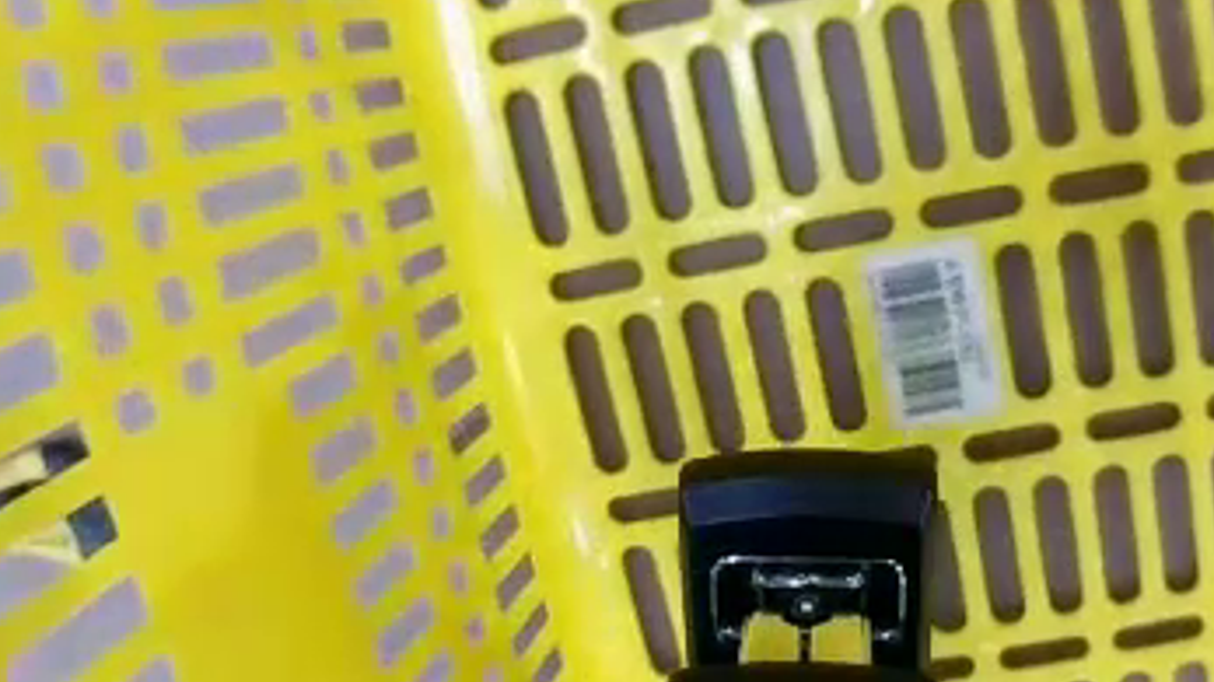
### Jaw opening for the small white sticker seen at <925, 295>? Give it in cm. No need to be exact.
2 cm

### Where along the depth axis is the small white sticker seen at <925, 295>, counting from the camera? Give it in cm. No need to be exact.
27 cm

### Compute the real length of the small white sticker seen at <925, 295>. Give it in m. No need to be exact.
0.04 m

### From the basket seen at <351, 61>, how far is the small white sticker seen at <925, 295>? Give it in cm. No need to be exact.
13 cm

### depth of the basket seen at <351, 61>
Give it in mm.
231 mm

